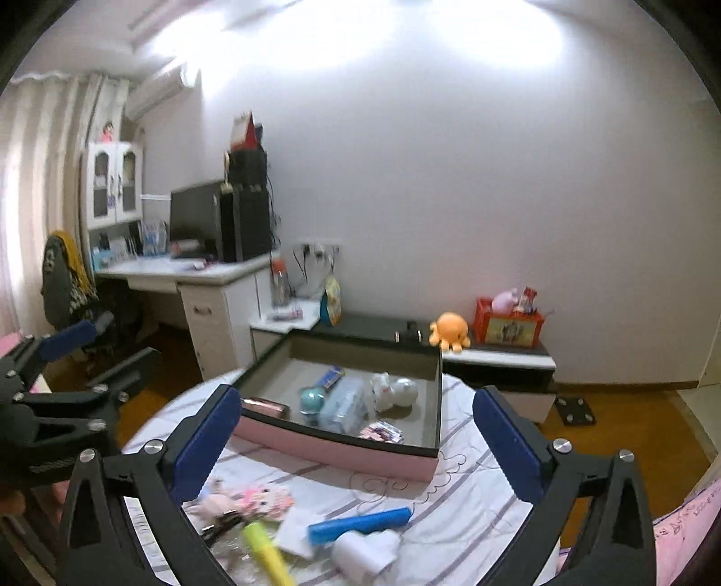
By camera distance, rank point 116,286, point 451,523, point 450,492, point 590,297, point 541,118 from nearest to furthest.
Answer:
point 451,523 < point 450,492 < point 541,118 < point 590,297 < point 116,286

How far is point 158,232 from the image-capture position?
1720mm

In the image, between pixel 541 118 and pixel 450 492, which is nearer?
pixel 450 492

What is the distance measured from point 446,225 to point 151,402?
1.93 meters

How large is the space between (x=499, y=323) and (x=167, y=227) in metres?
2.27

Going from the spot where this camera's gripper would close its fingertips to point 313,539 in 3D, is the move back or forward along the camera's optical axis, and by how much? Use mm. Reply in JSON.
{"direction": "forward", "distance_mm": 49}

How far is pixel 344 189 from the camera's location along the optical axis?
1.33 m

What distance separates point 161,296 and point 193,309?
127.1 cm

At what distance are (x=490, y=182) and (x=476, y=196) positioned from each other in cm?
10.3

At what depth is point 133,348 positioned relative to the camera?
1574 mm

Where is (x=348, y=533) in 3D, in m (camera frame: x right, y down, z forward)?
(-0.006, 0.188, 0.178)

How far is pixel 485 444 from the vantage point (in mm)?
305

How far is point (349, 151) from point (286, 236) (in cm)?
58.0

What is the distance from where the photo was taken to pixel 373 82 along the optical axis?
1076mm

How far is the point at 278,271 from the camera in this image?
56.38 inches

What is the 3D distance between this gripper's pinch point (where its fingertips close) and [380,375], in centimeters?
25.8

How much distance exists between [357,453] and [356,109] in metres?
1.47

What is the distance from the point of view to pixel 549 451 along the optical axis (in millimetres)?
62

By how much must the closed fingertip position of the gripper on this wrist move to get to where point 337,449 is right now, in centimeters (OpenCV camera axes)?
(-2.0, 11.7, 14.8)

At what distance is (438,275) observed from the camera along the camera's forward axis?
1360 mm

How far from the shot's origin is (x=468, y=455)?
29.5 centimetres

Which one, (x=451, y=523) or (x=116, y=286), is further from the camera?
(x=116, y=286)

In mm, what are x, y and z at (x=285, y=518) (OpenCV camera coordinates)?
(-67, 200, 206)

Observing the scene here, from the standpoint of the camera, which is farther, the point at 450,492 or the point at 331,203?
the point at 331,203

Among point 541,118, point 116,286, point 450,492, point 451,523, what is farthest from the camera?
point 116,286

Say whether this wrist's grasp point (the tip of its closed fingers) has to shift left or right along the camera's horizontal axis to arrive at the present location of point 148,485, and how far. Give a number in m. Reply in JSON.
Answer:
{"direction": "left", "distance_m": 0.055}

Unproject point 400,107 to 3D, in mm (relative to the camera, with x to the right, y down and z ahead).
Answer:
(227, -1003, 1102)
